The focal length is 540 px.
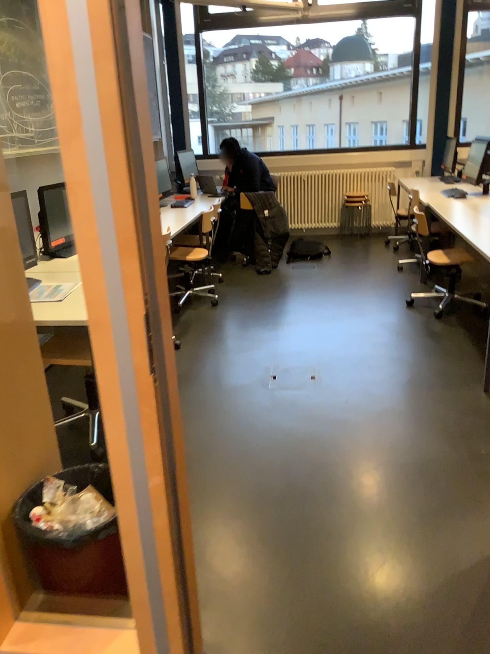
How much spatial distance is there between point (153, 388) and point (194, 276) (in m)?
3.67

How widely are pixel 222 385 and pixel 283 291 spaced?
1.83 metres

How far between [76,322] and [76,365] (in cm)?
23

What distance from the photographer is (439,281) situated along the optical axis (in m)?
4.28

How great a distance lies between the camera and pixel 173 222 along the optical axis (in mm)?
4387

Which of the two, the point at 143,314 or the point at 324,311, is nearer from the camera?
the point at 143,314

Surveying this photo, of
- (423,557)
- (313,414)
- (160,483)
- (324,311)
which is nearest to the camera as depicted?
(160,483)

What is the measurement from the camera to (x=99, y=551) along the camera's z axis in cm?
168

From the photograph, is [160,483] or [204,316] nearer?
[160,483]

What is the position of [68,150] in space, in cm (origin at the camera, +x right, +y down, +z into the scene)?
(-35, -34, 108)

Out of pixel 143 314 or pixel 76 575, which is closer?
pixel 143 314

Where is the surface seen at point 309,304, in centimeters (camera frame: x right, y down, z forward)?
(54, -13, 452)

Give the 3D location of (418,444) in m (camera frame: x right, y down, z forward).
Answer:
(0.81, 0.58, 2.53)

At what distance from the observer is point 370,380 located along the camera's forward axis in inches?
125

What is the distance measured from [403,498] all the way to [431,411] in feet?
2.46

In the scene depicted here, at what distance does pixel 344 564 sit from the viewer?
6.14 feet

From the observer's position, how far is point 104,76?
0.96 meters

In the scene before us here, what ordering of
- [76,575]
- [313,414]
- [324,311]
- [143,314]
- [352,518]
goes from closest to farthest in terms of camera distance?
1. [143,314]
2. [76,575]
3. [352,518]
4. [313,414]
5. [324,311]

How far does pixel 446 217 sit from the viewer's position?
4.08 m

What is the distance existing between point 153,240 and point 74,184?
0.19 meters

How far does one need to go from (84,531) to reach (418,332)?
286 centimetres

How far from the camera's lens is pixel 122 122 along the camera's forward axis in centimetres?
100

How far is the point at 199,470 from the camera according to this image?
245 cm
